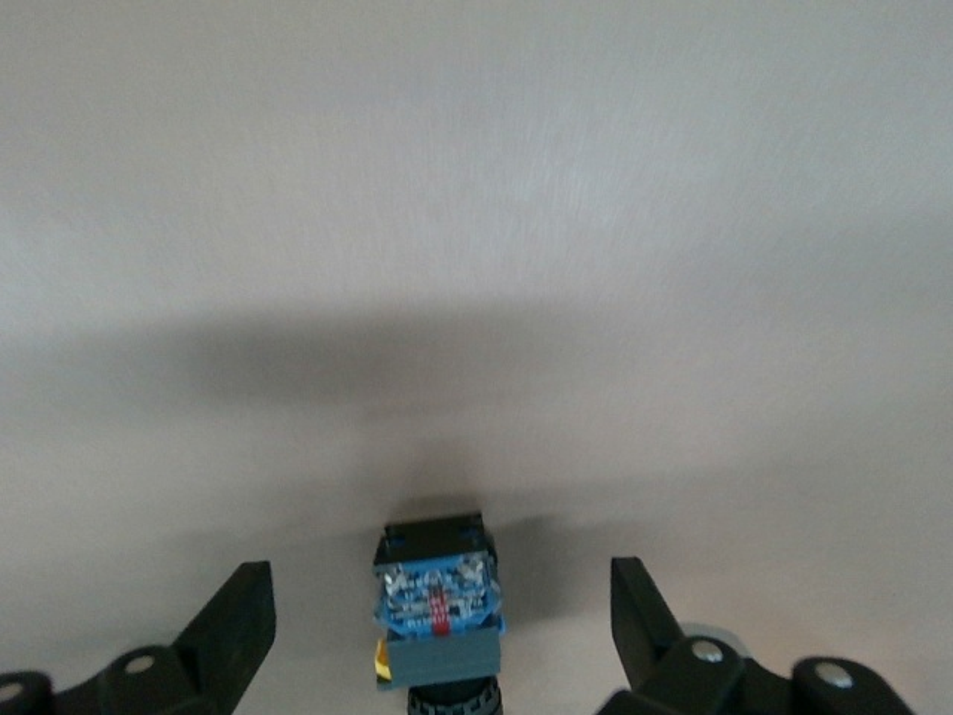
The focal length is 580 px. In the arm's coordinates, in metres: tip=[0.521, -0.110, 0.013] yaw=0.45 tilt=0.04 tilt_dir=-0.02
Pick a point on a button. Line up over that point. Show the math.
Button: pixel (438, 620)
Where the gripper would land: (442, 569)
Error right in the image ≈ -0.001 m
Error up in the image ≈ -0.009 m
Image right, in the arm's axes = (cos(yaw), sin(yaw)) = (cos(0.45), sin(0.45)) = (0.900, 0.435)
Image up, in the arm's axes = (-sin(yaw), cos(yaw)) = (-0.435, 0.900)
Move = error right * image right + error up * image up = -0.001 * (0.900, 0.435) + (-0.009) * (-0.435, 0.900) = (0.003, -0.009) m
Goal = tip + move = (0.521, -0.110) + (0.003, -0.009) = (0.524, -0.119) m
Length of the move = sqrt(0.003^2 + (-0.009)^2) = 0.009 m
Lined up before moving (within 0.02 m)? 0.009 < 0.02, so yes
